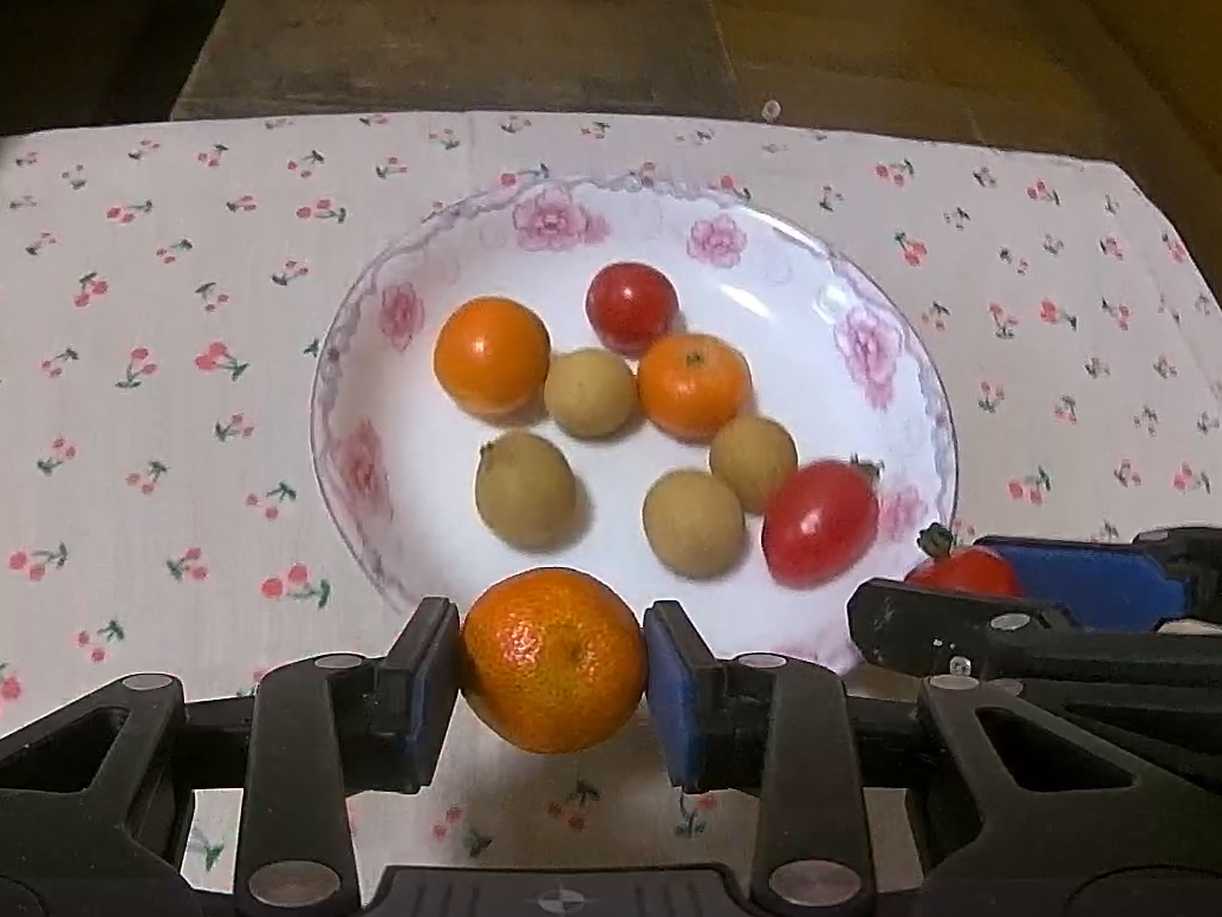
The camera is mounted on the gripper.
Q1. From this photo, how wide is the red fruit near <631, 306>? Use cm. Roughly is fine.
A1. 3 cm

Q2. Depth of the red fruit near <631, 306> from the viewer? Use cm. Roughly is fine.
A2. 27 cm

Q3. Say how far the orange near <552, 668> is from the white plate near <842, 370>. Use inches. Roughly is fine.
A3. 7 in

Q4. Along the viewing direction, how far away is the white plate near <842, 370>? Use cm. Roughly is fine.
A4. 28 cm

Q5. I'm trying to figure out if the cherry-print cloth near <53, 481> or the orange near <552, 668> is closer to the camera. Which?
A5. the orange

